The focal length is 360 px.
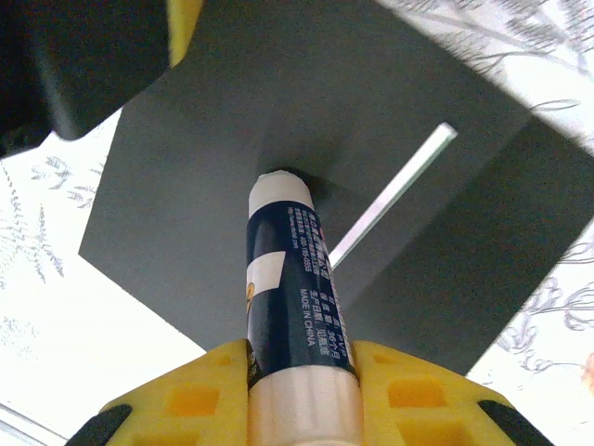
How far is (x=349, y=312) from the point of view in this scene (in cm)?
15.5

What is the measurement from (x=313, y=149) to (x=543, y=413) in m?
0.144

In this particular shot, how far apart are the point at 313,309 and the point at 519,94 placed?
0.086m

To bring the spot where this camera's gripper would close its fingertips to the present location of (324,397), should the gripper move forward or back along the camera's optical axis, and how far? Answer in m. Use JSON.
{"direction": "back", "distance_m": 0.026}

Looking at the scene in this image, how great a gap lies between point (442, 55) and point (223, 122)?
0.079 meters

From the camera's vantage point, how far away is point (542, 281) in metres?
0.125

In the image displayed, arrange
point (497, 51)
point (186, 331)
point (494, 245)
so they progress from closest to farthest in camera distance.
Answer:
point (497, 51) < point (494, 245) < point (186, 331)

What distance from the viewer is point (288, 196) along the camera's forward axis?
0.118m

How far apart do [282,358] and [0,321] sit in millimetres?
281

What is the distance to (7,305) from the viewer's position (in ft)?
0.801

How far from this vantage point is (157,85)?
140 millimetres

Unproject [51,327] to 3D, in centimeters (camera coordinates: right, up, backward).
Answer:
(-16.6, -7.0, -23.9)

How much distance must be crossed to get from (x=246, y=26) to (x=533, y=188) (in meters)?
0.107

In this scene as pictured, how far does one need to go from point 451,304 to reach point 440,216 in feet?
0.122

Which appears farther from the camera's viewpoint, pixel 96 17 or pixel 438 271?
pixel 438 271

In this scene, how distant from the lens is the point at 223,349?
0.084 m

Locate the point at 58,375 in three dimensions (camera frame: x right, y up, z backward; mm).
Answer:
(-177, -113, -264)

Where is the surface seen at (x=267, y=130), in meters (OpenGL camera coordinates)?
(-0.012, 0.034, -0.133)

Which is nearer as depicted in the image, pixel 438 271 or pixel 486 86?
pixel 486 86

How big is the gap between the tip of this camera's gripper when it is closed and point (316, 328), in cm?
1.9

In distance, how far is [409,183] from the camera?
12.5cm

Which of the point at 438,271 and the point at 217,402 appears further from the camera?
the point at 438,271

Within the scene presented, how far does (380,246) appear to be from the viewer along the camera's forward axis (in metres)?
0.138

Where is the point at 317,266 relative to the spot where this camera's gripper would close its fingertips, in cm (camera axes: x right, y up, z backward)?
(0.4, 2.4, -0.2)

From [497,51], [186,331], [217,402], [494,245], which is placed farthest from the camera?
[186,331]

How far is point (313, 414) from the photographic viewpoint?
0.214ft

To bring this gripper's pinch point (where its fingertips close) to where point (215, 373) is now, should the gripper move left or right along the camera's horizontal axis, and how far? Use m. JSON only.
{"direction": "left", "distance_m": 0.018}
